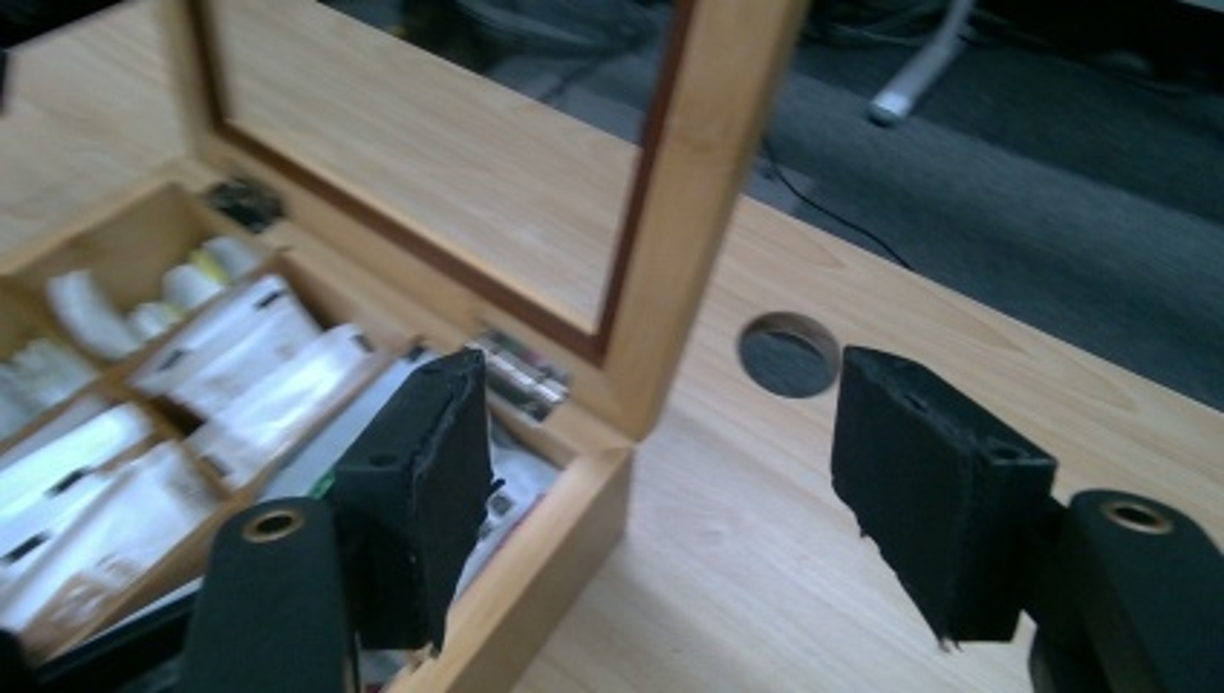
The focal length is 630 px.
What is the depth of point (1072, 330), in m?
1.14
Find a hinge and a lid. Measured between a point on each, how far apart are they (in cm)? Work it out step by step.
Hinge: at (529, 382), depth ≈ 19.9 cm
Lid: at (558, 223), depth ≈ 34.4 cm
Offset in the image plane ≈ 7.9 cm
Depth offset = 34.4 - 19.9 = 14.5 cm
Total distance = sqrt(offset in the image plane^2 + depth offset^2) = sqrt(7.9^2 + 14.5^2) = 16.5 cm
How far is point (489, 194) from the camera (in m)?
0.36
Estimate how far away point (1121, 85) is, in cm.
158.3
